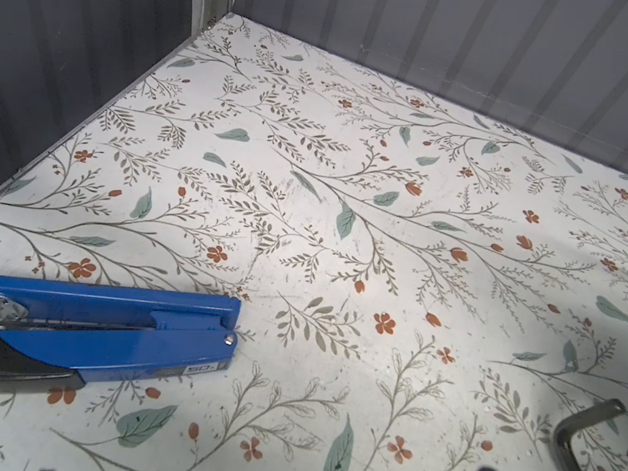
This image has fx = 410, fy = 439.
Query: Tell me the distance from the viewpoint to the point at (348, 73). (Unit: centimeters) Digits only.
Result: 51
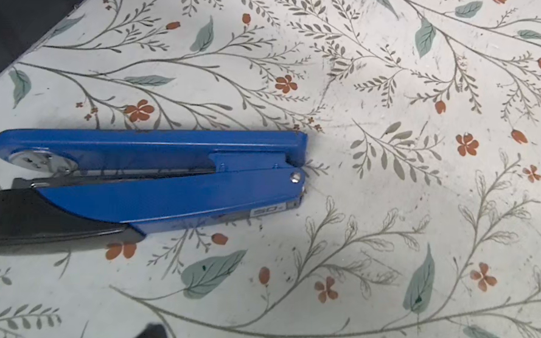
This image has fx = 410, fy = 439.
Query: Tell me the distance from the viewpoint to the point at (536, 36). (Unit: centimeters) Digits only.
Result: 29
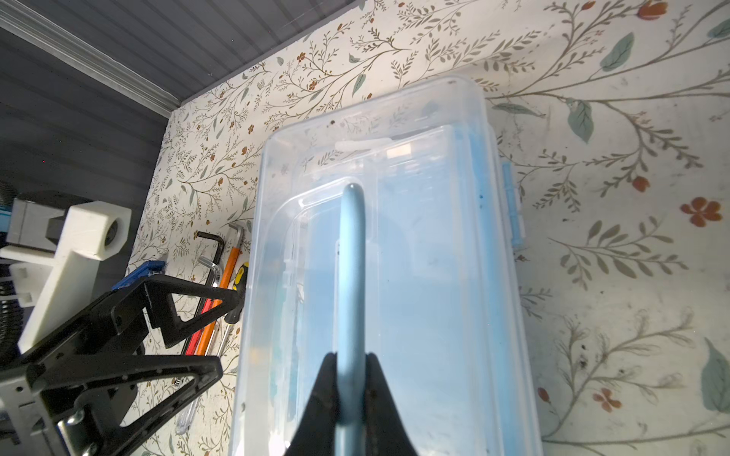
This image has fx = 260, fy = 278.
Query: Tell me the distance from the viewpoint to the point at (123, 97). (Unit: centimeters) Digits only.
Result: 67
